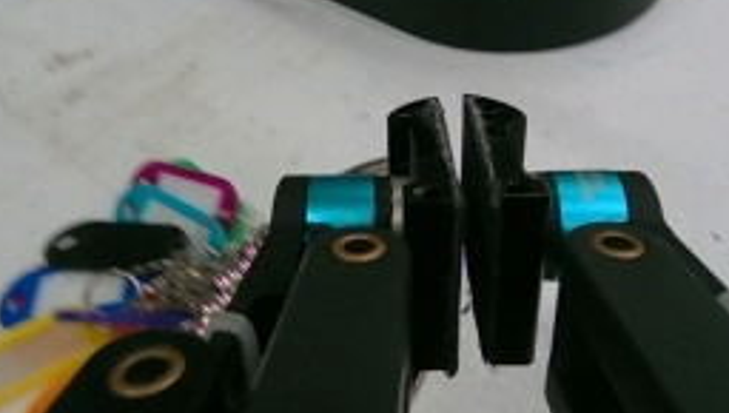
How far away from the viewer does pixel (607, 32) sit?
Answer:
25.3 cm
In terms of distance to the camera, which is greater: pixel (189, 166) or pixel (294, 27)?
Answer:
Pixel (294, 27)
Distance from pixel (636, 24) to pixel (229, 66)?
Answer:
17.8 cm
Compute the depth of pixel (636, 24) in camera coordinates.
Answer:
25.9 cm
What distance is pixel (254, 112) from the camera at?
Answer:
24.9 cm
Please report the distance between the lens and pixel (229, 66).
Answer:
27.1 cm
